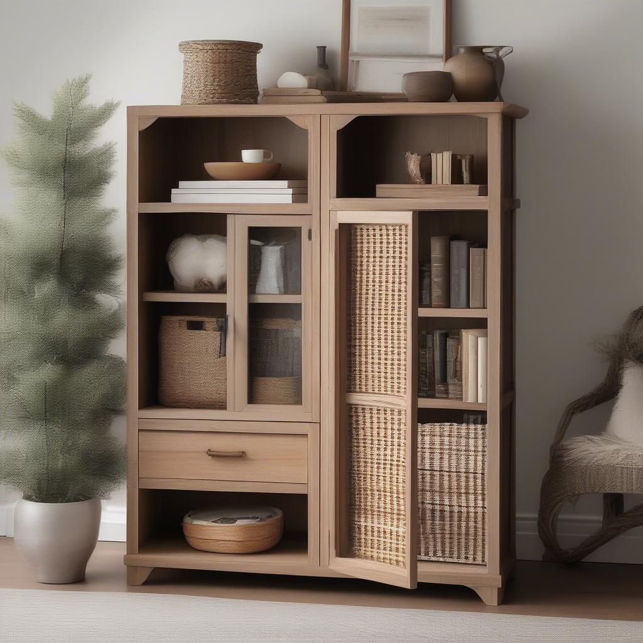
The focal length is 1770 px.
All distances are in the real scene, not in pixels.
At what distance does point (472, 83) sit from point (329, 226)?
66cm

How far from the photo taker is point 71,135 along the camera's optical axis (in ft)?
19.9

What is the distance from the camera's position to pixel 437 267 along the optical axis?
5914 mm

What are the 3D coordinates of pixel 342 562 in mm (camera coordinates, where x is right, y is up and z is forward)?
(69, -786, 5791)

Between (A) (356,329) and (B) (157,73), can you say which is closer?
(A) (356,329)

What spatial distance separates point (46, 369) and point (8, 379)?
0.55 ft

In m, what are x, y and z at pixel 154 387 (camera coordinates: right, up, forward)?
(-0.60, -0.24, 6.39)

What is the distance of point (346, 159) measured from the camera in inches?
248

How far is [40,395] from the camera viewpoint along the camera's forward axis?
20.0 feet

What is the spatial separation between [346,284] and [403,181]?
87cm

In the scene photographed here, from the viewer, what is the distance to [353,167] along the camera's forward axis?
646 cm

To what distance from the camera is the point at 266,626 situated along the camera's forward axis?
541cm

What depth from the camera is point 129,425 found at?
6107 millimetres

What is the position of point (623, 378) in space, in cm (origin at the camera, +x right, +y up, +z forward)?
(104, -20, 614)

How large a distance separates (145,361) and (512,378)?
133 cm

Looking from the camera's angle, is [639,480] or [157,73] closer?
[639,480]

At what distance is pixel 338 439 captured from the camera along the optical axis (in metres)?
5.76

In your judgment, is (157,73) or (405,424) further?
(157,73)

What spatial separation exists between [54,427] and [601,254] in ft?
6.90

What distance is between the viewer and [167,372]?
625cm

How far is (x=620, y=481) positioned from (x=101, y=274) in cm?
192
